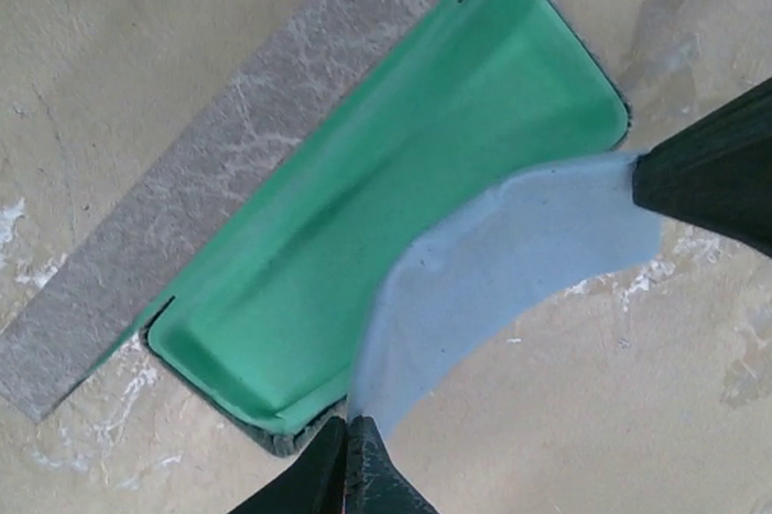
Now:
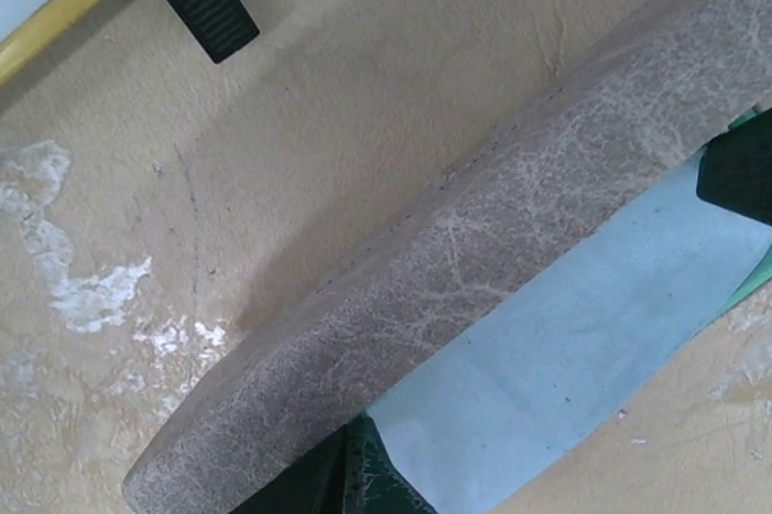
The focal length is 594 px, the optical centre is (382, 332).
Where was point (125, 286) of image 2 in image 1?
[2, 229]
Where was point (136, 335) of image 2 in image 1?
[18, 277]
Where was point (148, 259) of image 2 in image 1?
[21, 200]
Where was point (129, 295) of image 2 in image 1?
[7, 238]
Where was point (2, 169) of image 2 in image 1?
out of view
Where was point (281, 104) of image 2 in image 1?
[131, 40]
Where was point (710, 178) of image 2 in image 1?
moved
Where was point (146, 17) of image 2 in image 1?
out of view
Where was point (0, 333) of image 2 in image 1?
out of view
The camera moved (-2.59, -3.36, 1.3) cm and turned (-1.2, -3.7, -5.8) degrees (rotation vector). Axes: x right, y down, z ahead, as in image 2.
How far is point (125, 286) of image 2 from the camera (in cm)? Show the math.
Match in image 1: (2, 229)
Lens distortion: small
With the camera's turn undone = (2, 229) rotated by (1.2, 3.7, 5.8) degrees = (65, 185)
Disparity in y = 185 - 286 = -101 px
Pixels from centre = 185 - 332 = -147 px
Depth = (focal length * move down - pixels from centre * move ahead) / disparity = (594 * (-3.36) - (-147) * 1.3) / (-101) = (-1995.84 - (-191.1)) / (-101) = -1804.74 / (-101) = 17.9 cm
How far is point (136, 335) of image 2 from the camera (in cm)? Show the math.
Match in image 1: (18, 277)
Lens distortion: small
With the camera's turn undone = (18, 277) rotated by (1.2, 3.7, 5.8) degrees = (76, 233)
Disparity in y = 233 - 335 = -102 px
Pixels from centre = 233 - 332 = -99 px
Depth = (focal length * move down - pixels from centre * move ahead) / disparity = (594 * (-3.36) - (-99) * 1.3) / (-102) = (-1995.84 - (-128.7)) / (-102) = -1867.14 / (-102) = 18.3 cm
